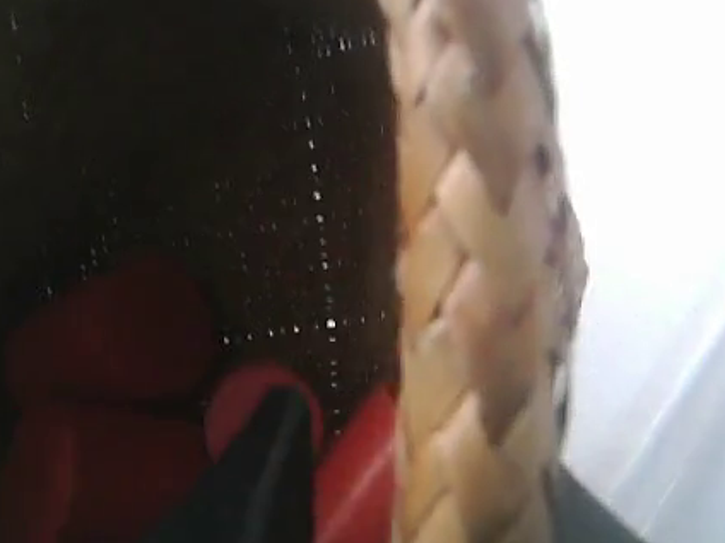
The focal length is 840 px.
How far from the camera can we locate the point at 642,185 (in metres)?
0.409

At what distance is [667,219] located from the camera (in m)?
0.398

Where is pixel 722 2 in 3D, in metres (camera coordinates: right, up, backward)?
(0.193, 0.144, -0.446)

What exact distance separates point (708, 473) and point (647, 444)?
25 millimetres

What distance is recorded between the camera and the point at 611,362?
1.219 feet

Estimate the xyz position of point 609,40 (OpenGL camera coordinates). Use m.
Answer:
(0.134, 0.126, -0.452)

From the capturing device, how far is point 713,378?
360mm

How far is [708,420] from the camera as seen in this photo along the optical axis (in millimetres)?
353

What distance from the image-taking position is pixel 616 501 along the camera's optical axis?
34.5 cm

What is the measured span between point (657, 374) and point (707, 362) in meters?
0.021

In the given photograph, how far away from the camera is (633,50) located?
44.6cm

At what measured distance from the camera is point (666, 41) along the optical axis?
0.444 meters

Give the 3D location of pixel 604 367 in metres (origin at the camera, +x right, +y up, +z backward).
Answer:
(0.106, -0.042, -0.371)

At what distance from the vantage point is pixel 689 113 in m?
0.421

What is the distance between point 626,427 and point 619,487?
2.5 cm
